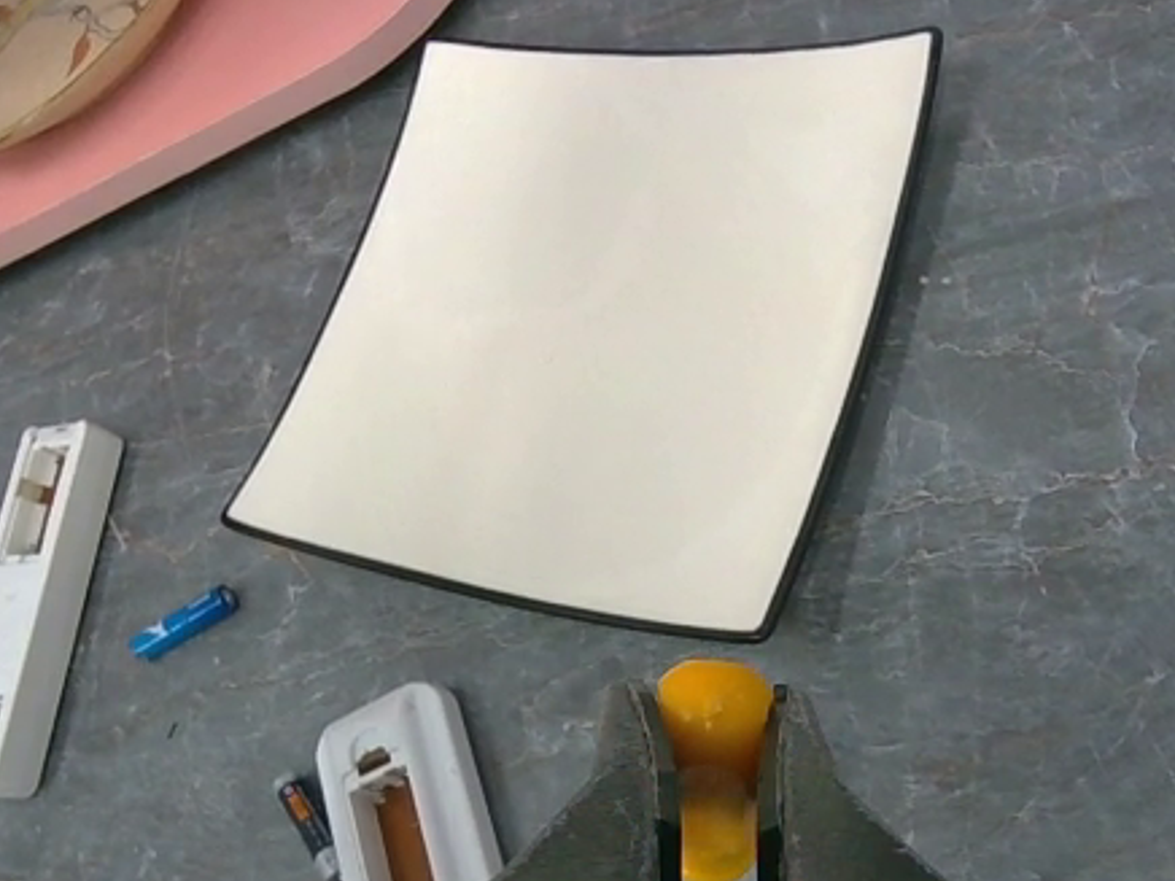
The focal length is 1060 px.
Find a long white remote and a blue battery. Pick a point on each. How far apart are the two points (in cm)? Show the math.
Long white remote: pixel (4, 701), depth ≈ 38.1 cm
Blue battery: pixel (219, 602), depth ≈ 38.0 cm
Difference across the image ≈ 8.8 cm
Depth difference = 38.1 - 38.0 = 0.1 cm
Straight-line distance = √(difference across the image² + depth difference²) = √(8.8² + 0.1²) = 8.8 cm
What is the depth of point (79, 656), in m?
0.405
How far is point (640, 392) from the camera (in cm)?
34.8
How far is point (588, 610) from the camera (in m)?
0.319
